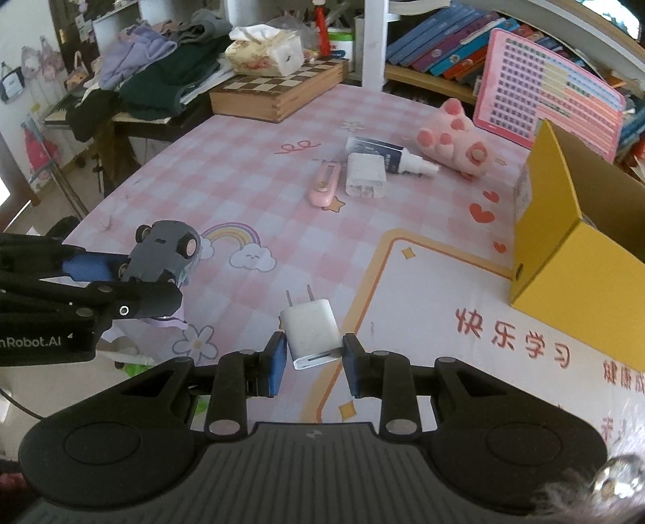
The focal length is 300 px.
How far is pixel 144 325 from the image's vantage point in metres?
0.236

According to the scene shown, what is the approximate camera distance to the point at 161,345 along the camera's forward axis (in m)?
0.225

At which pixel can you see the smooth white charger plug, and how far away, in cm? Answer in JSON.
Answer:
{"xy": [311, 333], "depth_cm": 13.8}

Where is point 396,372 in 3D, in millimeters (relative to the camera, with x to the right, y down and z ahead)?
(25, 31, 84)

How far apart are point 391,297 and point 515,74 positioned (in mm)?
497

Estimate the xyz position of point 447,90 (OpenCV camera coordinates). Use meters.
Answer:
(0.266, -0.352, 0.474)

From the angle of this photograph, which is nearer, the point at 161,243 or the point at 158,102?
the point at 161,243

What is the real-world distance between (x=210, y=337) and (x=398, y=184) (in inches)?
10.47

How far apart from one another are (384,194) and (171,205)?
0.248 metres

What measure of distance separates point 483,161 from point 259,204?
27.6 centimetres

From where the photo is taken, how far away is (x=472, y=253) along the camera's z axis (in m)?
0.276

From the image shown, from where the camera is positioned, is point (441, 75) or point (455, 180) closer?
point (455, 180)

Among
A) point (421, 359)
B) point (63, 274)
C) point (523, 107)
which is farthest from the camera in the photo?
point (523, 107)

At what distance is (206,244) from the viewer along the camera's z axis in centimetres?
28.9

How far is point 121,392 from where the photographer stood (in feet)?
0.204

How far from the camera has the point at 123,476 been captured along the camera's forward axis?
0.035m

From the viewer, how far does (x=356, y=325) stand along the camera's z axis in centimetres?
23.5

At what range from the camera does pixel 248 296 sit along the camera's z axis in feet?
0.830
